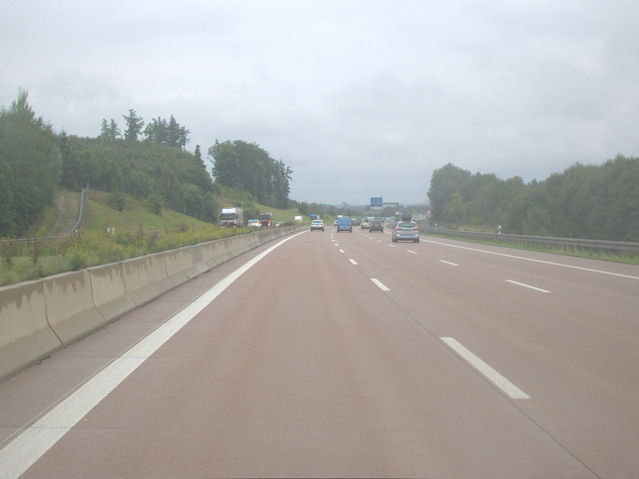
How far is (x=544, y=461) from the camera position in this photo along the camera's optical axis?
8771mm

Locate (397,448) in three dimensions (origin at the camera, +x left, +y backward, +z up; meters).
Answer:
(-0.53, -9.23, -1.40)

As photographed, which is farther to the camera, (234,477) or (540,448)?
(540,448)

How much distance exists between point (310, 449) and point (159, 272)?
16.9 meters

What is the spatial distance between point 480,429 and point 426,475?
192 centimetres

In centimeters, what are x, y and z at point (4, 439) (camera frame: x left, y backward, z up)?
(217, -942, -137)

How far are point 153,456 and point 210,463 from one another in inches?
16.7

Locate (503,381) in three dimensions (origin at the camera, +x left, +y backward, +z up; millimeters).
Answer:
(-1759, -13114, -1346)

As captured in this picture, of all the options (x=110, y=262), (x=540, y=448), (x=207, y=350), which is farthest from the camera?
(x=110, y=262)

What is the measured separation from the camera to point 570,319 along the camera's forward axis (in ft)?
70.1

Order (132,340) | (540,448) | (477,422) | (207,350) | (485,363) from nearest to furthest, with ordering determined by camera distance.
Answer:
(540,448) → (477,422) → (485,363) → (207,350) → (132,340)

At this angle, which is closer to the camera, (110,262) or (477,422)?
(477,422)

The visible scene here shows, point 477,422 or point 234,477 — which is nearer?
point 234,477

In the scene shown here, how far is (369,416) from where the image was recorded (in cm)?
1064

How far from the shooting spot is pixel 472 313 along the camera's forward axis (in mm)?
22389

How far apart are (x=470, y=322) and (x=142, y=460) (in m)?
12.4

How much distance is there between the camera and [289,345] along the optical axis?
16447 mm

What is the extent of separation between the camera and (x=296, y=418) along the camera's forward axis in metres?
10.4

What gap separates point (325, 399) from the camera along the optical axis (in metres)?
11.6

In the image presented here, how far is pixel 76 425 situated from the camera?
995cm

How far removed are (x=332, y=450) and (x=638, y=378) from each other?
526 centimetres

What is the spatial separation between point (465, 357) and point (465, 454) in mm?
6219

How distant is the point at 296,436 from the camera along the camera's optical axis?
382 inches
